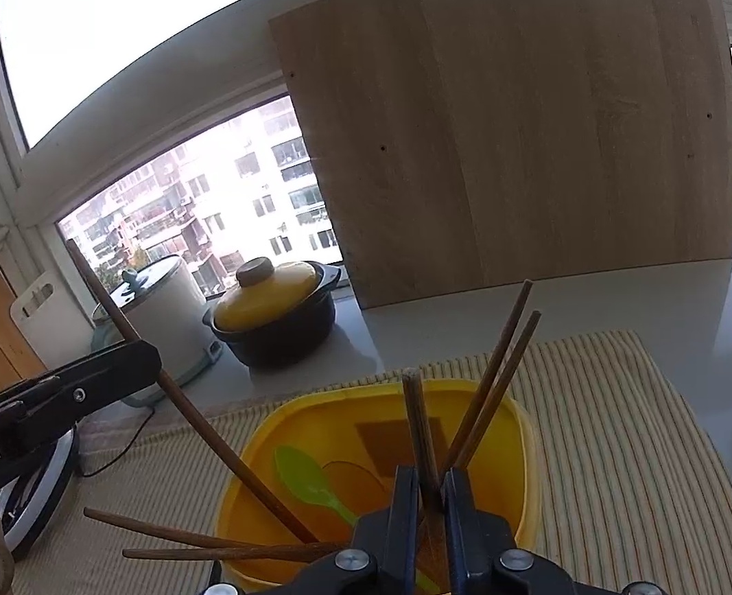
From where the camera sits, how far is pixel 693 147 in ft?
1.271

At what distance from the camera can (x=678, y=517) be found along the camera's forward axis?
0.202 m

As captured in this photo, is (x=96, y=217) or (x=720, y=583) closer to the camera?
(x=720, y=583)

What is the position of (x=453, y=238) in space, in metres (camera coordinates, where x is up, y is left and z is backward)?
(0.075, -0.107, -0.518)

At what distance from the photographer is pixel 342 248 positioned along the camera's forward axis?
55.1 centimetres

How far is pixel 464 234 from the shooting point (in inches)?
20.17

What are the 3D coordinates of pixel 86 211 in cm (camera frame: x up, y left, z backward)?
(19.2, 55.9, -69.7)

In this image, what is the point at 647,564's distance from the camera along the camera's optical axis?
18.6 centimetres

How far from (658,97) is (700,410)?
363 mm

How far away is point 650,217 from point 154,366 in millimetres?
548

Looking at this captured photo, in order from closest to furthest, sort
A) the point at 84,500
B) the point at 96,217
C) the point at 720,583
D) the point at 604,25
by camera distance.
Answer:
1. the point at 720,583
2. the point at 604,25
3. the point at 84,500
4. the point at 96,217

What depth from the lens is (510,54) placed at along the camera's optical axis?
0.399m

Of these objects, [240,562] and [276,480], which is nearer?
[240,562]

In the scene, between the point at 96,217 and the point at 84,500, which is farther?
the point at 96,217

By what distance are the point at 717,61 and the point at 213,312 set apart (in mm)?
743

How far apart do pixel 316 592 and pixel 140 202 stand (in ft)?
2.527

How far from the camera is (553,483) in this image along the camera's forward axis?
0.270m

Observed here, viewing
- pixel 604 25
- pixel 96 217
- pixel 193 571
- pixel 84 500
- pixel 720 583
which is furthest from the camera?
pixel 96 217

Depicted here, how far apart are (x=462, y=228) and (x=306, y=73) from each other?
272 mm

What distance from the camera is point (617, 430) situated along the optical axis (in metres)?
0.287

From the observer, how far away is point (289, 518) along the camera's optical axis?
185 millimetres

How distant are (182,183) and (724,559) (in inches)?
32.31

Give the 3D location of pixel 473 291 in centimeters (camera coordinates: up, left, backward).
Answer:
(1.0, -14.0, -54.2)
